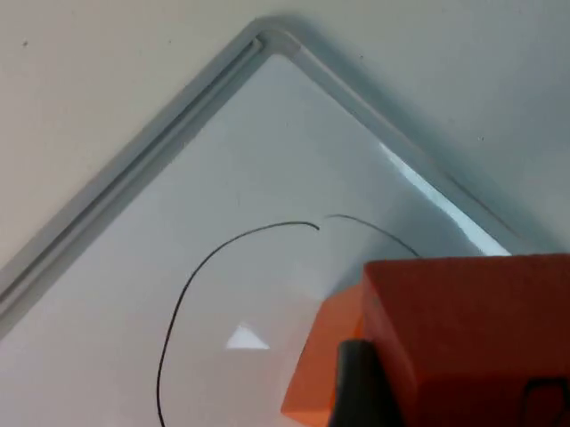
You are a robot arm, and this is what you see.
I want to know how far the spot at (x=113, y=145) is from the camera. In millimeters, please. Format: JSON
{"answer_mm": 236}
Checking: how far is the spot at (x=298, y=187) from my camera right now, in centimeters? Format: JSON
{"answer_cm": 25.4}
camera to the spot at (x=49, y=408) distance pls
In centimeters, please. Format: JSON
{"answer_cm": 19.8}
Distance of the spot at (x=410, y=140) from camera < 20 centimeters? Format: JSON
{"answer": false}
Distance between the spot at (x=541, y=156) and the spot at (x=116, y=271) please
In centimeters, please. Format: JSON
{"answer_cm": 23.7}
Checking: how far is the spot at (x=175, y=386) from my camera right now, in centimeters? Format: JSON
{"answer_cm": 21.3}
